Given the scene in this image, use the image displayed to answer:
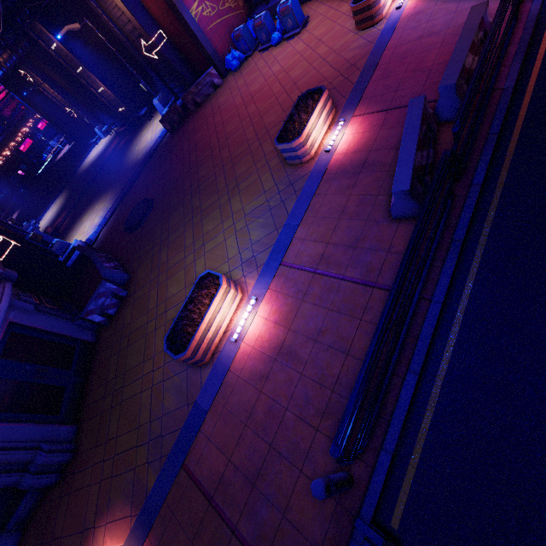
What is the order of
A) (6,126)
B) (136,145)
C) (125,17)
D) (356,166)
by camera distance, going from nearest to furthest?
(356,166), (125,17), (136,145), (6,126)

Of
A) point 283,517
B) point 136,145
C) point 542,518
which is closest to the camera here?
point 542,518

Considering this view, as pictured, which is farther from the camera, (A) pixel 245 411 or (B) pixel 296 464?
(A) pixel 245 411

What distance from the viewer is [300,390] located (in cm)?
523

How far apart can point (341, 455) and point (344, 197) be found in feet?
17.9

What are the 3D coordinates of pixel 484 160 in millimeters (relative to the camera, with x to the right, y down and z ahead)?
(4100, -2178, 5301)

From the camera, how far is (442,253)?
4.95 meters

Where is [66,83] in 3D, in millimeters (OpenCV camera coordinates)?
(-18484, -16959, 24391)

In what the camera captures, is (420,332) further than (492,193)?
No

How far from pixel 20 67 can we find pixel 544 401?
3883 cm

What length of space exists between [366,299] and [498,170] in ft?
11.6

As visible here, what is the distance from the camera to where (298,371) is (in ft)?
17.8

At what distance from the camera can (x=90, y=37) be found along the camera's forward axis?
17750 millimetres

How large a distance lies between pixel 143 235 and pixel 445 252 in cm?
1159

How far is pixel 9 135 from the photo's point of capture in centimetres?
4597

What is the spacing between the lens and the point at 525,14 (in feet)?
20.8

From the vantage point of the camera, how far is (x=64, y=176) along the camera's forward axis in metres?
30.5

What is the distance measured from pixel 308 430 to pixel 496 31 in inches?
313

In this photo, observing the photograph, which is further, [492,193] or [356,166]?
[356,166]

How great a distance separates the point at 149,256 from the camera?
36.1 feet

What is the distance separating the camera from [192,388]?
670 cm

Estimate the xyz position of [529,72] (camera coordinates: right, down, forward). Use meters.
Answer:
(5.48, -4.30, 5.84)

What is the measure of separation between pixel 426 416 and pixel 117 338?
949 cm
